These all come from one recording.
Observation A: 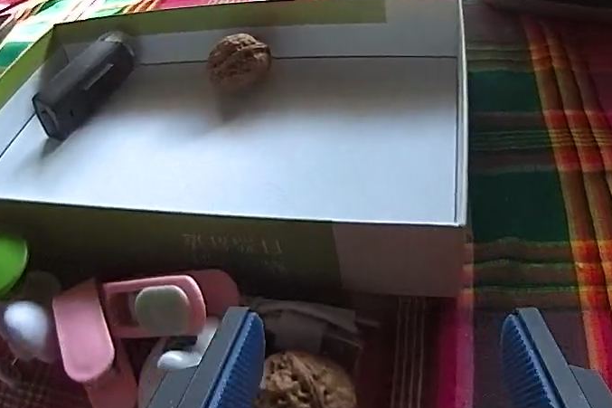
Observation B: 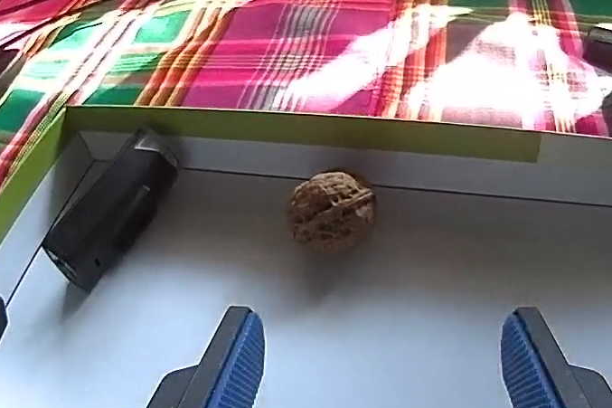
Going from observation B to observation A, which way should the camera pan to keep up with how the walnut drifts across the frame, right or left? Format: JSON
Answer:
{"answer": "left"}
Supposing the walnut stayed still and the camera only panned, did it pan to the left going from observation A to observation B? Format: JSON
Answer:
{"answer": "yes"}
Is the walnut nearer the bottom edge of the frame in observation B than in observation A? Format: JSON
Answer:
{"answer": "yes"}
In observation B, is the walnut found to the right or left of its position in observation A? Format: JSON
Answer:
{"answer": "right"}
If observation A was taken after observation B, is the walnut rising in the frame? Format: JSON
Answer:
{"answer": "yes"}
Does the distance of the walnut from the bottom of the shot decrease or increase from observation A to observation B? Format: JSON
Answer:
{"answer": "decrease"}
